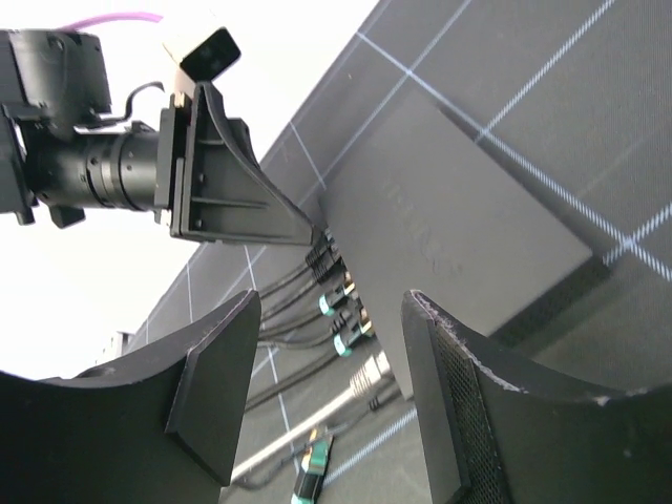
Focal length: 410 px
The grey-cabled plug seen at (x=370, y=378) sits 21.4 cm from the camera.
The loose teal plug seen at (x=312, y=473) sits 23.2 cm from the camera.
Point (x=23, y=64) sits 25.3 cm from the camera.
